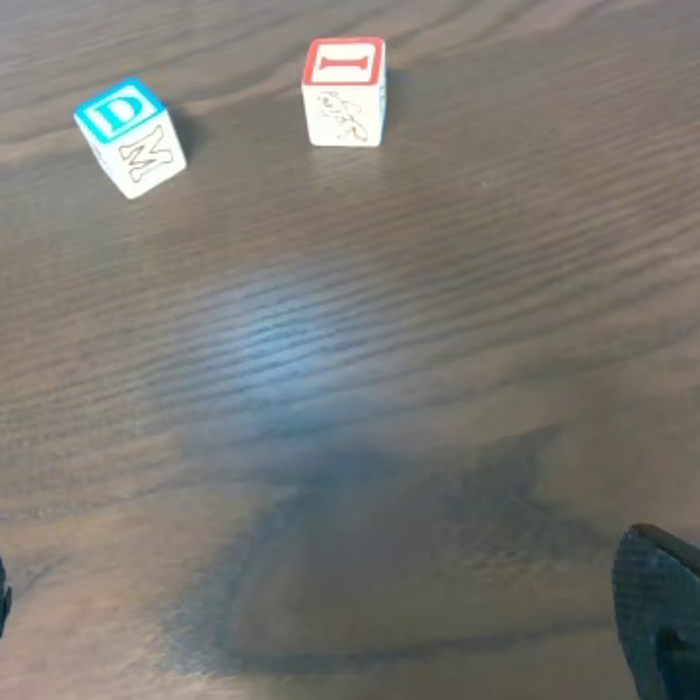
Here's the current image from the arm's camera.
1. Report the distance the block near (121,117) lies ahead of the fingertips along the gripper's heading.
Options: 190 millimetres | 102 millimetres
190 millimetres
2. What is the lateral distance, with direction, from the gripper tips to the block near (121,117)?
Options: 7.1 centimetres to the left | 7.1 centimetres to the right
7.1 centimetres to the left
